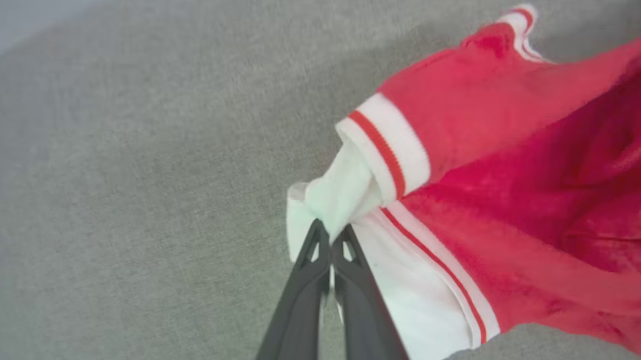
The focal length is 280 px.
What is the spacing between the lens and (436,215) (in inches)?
5.70

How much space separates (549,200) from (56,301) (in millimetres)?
343

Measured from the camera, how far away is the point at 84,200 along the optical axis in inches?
8.07

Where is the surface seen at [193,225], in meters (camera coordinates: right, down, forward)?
(-0.085, 0.031, 0.191)

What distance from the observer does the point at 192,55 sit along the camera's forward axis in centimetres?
19.9

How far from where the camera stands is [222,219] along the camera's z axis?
0.188m

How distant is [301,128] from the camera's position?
0.184 metres

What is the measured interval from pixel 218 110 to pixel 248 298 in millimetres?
128

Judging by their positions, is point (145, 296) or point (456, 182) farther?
point (145, 296)

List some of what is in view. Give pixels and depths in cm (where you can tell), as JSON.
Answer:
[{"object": "grey bench", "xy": [116, 209], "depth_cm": 20.0}, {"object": "garment", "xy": [540, 180], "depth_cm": 15.2}, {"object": "white sleeve", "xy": [336, 195]}]

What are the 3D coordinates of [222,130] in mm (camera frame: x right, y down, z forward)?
(-66, -34, 192)

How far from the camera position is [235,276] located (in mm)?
186

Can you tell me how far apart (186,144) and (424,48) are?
0.569ft

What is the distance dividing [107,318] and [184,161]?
0.126 meters

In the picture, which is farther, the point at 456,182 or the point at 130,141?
the point at 130,141

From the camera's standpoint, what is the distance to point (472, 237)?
142 millimetres

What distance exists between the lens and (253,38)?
0.640 feet
